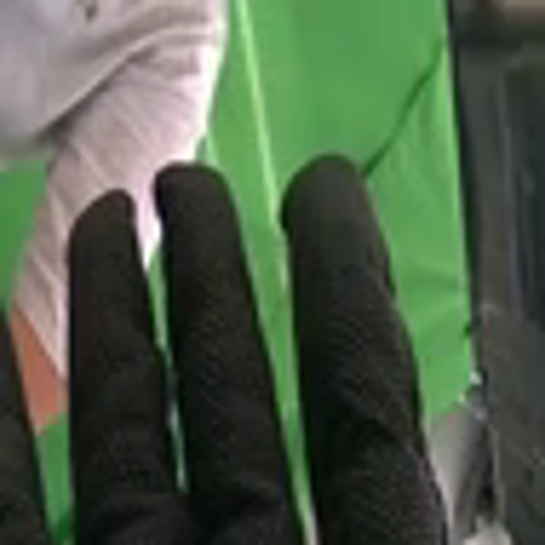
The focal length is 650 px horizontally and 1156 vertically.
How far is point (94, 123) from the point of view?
26.66 inches

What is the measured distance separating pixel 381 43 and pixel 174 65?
2.439ft

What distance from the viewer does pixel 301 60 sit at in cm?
132.3

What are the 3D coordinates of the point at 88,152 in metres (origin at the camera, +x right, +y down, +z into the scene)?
(-0.194, -0.071, 0.674)

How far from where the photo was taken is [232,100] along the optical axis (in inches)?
51.39

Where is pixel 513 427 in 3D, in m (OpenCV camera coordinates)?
(1.043, 0.391, 2.969)

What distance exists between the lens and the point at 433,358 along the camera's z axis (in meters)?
1.462

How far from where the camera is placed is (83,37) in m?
0.659

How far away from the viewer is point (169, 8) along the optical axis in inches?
26.68

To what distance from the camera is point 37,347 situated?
64.4 centimetres

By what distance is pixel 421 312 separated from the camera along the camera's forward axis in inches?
56.79

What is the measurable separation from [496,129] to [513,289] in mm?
332

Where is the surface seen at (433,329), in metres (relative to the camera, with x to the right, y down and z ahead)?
(0.337, 0.073, 1.444)

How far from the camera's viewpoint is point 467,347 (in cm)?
147.9
